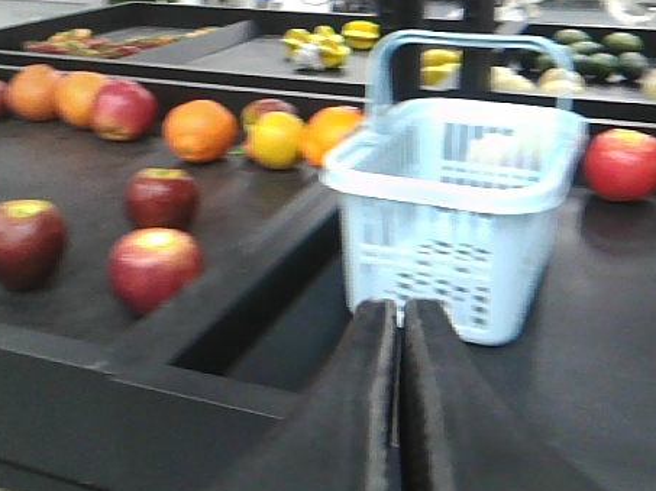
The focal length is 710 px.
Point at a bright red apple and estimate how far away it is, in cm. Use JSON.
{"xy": [126, 107], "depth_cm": 111.1}
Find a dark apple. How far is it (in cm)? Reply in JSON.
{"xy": [161, 196], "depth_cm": 76.1}
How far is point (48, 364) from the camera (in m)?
0.465
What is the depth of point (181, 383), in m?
0.444
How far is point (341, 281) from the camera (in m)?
0.690
